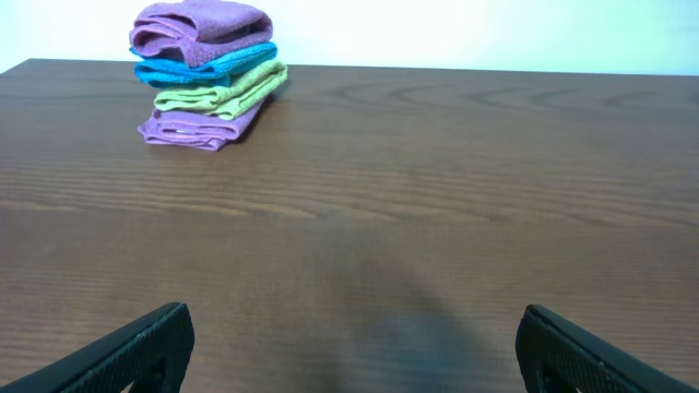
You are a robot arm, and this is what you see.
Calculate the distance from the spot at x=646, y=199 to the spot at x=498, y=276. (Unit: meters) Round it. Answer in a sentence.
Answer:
The distance separating the spot at x=646, y=199 and the spot at x=498, y=276 is roughly 0.20 m.
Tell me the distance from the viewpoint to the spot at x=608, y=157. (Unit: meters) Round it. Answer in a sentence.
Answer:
From the look of it, the spot at x=608, y=157 is 0.40 m from the camera.
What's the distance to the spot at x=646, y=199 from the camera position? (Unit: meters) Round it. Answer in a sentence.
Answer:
The distance between the lens and the spot at x=646, y=199 is 0.35 m.
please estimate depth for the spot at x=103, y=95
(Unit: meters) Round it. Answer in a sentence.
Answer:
The camera is separated from the spot at x=103, y=95 by 0.51 m.
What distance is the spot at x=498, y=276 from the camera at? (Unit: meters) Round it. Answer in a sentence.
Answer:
The distance from the camera to the spot at x=498, y=276 is 0.28 m.
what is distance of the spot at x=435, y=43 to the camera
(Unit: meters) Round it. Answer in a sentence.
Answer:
Measured from the camera, the spot at x=435, y=43 is 0.58 m away.
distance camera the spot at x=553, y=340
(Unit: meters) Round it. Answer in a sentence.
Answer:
Relative to the camera, the spot at x=553, y=340 sits at a depth of 0.08 m.
